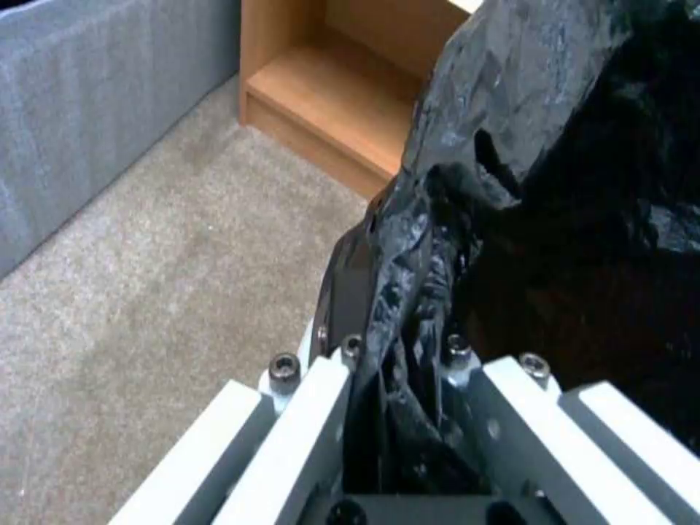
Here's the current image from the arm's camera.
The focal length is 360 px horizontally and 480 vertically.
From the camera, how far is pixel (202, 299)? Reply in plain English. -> I'd estimate 18 inches.
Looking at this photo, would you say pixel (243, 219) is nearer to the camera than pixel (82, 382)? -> No
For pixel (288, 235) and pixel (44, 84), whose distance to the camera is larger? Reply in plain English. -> Pixel (288, 235) lies farther out.
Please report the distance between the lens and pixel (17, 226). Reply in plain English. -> 16 inches from the camera.
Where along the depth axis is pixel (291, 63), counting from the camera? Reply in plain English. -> About 27 inches.
